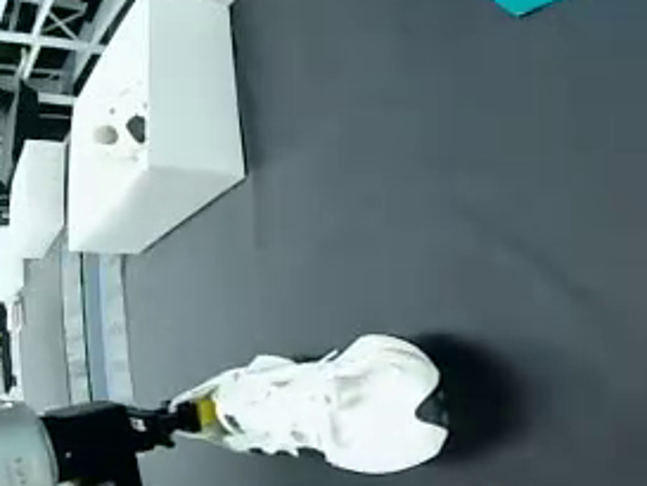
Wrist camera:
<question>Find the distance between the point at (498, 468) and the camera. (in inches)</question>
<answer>Approximately 14.0 inches.</answer>
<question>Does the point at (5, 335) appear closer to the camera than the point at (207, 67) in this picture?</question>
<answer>No</answer>
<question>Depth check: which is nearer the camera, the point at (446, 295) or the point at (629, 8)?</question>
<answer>Closer: the point at (629, 8)</answer>
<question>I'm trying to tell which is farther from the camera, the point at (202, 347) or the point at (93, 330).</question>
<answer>The point at (93, 330).</answer>
